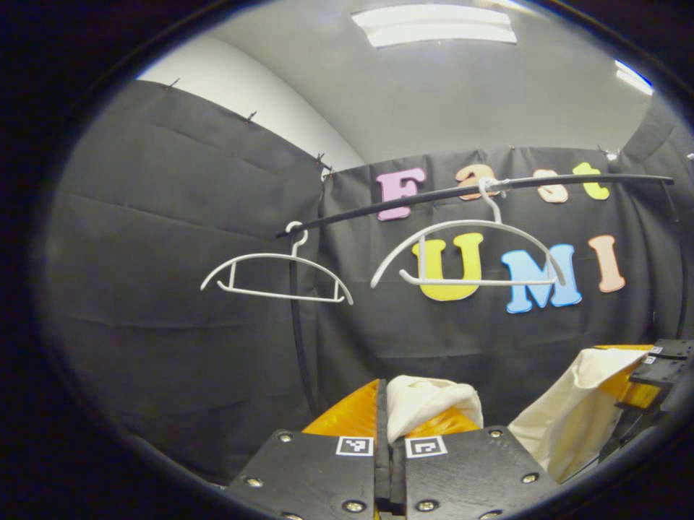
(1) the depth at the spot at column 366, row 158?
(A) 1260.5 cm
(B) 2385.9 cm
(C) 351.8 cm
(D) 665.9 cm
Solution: (C) 351.8 cm
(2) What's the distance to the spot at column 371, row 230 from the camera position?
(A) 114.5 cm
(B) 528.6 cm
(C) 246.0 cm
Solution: (A) 114.5 cm
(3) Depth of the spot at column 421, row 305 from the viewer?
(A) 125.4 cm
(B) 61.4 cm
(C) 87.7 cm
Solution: (C) 87.7 cm
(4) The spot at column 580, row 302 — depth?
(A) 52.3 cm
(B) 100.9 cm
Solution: (A) 52.3 cm
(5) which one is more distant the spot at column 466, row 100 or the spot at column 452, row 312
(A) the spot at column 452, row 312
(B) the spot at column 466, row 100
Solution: (B) the spot at column 466, row 100
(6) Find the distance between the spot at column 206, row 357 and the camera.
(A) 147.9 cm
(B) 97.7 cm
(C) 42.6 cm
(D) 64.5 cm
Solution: (D) 64.5 cm
